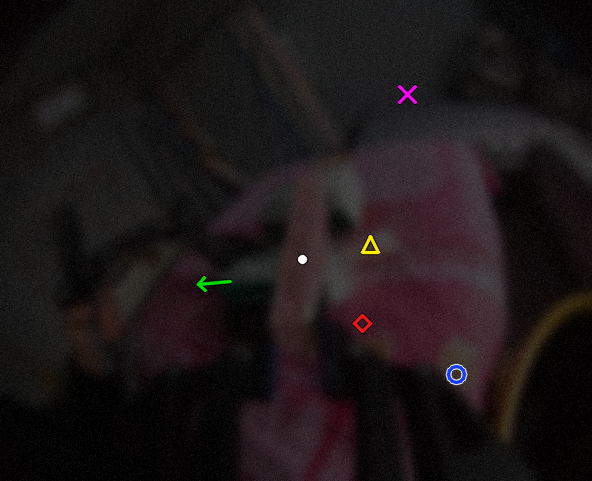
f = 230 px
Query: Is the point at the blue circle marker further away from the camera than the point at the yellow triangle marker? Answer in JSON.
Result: {"estimate": false}
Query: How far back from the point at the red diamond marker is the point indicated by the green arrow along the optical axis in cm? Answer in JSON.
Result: {"estimate_cm": 23.7}
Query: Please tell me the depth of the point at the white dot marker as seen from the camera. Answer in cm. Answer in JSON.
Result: {"estimate_cm": 10.0}
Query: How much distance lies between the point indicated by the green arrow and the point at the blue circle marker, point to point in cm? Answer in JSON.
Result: {"estimate_cm": 48.5}
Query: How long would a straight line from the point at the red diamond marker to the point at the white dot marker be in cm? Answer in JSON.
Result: {"estimate_cm": 16.3}
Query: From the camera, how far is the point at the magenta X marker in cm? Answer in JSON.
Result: {"estimate_cm": 132.1}
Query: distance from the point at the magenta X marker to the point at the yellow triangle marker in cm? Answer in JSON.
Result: {"estimate_cm": 179.2}
